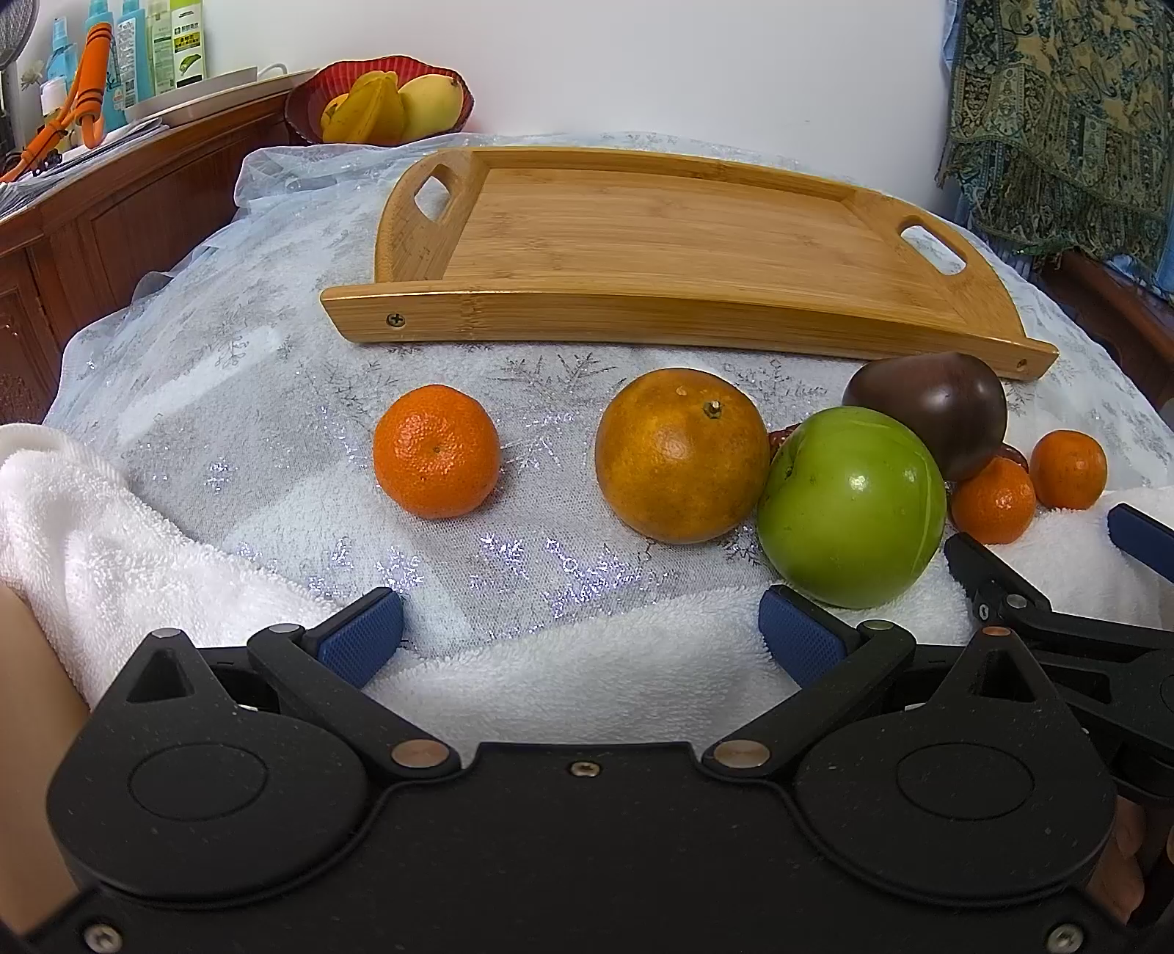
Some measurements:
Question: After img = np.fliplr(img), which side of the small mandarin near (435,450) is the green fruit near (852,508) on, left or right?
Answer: left

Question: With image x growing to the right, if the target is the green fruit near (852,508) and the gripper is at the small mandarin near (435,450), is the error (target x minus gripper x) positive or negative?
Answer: positive

